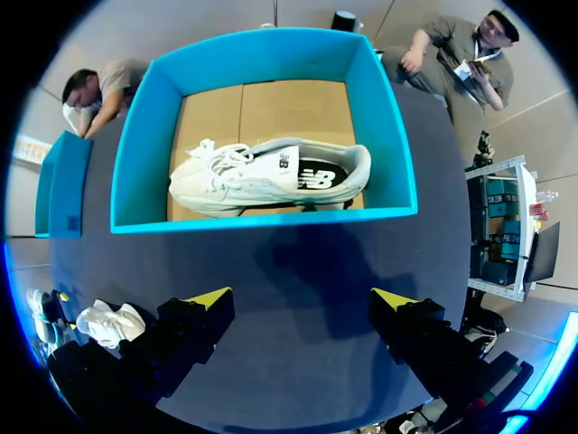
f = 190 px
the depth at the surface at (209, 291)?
11.2 in
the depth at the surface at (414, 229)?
12.7 in
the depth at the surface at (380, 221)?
12.5 in
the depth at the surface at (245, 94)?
11.9 in
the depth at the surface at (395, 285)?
12.4 in
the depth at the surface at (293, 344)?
11.8 in
